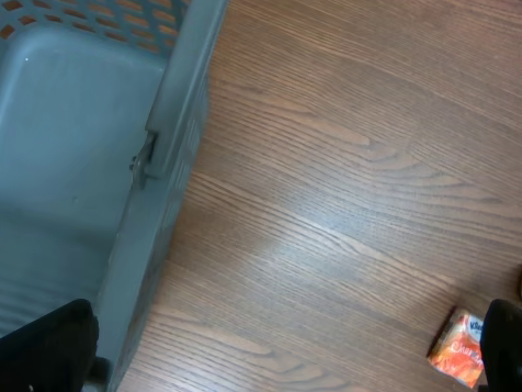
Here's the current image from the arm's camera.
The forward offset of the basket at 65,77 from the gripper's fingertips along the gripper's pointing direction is 35 cm.
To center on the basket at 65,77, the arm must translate left.
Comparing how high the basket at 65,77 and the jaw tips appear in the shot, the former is higher.
